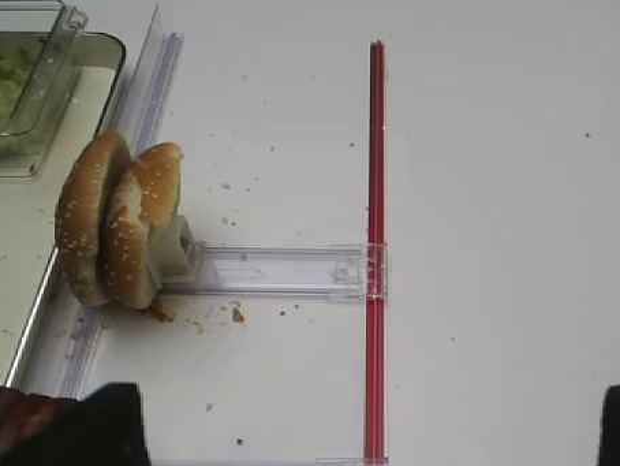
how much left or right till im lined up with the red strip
Right by 2 mm.

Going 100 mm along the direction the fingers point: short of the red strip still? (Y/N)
Y.

